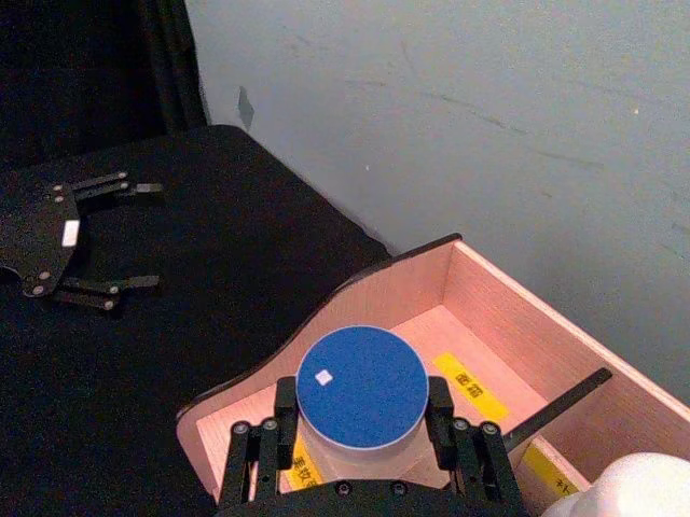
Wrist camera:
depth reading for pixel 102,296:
10.3 inches.
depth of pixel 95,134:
30.8 inches.
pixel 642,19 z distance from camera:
8.2 inches.
